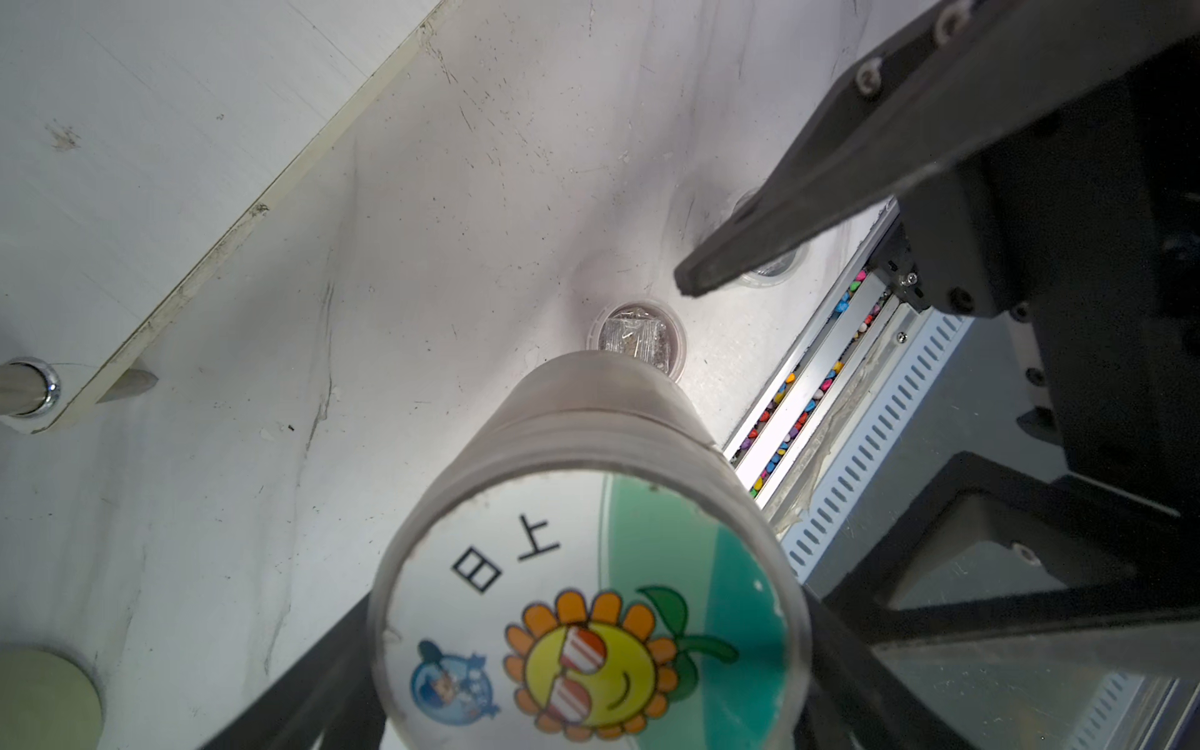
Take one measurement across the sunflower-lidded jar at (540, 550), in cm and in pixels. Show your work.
Physical size ≈ 7.0 cm
Edge pixels: (387, 550), (780, 550)
Size in the image = 780 - 387 = 393 px
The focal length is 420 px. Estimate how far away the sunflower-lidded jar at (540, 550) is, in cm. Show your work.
Depth = focal length · physical size / size in the image = 420 · 7.0 / 393 = 7.5 cm
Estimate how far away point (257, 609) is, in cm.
30.6
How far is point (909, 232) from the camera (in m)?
0.124
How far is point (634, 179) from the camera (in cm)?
35.1
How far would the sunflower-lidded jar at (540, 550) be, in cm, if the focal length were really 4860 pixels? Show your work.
Depth = focal length · physical size / size in the image = 4860 · 7.0 / 393 = 86.6 cm
